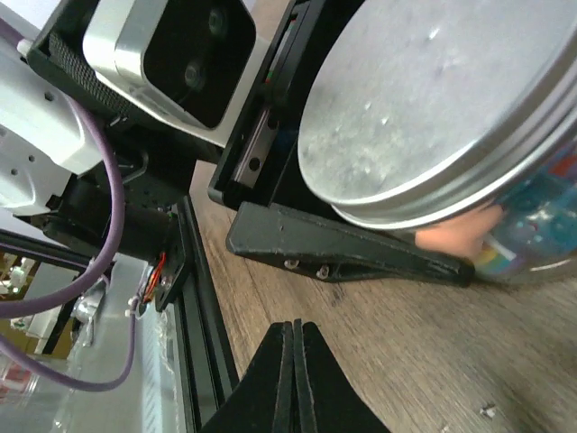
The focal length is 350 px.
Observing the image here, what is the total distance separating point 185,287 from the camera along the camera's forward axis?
344mm

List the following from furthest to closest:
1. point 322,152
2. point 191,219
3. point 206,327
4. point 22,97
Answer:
point 191,219 > point 206,327 > point 22,97 > point 322,152

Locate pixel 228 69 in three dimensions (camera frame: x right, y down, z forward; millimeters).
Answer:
(-19, -49, 116)

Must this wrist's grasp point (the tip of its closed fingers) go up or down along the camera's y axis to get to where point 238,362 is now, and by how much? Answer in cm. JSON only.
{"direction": "down", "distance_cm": 5.7}

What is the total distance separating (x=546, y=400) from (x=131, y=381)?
0.392m

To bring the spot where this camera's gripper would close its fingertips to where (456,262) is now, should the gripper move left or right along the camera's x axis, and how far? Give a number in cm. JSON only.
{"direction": "right", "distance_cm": 4.9}

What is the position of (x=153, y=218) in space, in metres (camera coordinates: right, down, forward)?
(-0.151, 0.003, 0.398)

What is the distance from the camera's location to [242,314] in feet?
0.776

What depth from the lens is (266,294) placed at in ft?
0.728

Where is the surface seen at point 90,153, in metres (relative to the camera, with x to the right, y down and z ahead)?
(-0.126, -0.040, 0.224)

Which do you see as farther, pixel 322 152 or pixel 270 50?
pixel 270 50

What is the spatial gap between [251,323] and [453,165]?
0.182 meters

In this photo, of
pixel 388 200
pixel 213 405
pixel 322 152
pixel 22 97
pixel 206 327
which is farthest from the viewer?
pixel 206 327

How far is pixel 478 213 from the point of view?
0.087m

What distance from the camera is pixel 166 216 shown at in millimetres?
413

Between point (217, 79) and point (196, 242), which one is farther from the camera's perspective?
point (196, 242)

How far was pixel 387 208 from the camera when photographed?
83 millimetres

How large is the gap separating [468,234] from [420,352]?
2.10 inches

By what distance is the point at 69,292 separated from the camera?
0.558 feet

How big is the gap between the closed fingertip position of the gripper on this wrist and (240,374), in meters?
0.137

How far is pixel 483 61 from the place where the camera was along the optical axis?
0.237 feet

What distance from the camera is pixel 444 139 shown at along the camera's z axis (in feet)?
0.236

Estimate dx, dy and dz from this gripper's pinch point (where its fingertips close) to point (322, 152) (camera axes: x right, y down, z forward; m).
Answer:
(0.009, -0.053, 0.006)

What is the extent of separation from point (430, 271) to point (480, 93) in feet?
0.185

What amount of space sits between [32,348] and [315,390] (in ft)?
4.930

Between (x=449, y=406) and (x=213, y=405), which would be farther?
(x=213, y=405)
